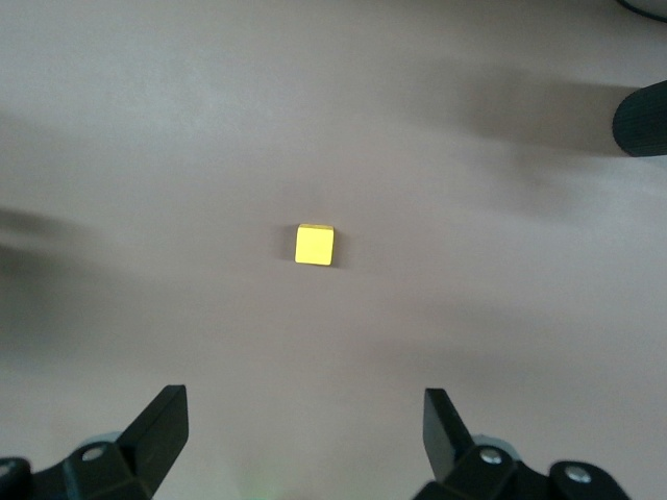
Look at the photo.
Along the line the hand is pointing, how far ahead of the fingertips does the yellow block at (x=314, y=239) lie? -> ~39.7 centimeters
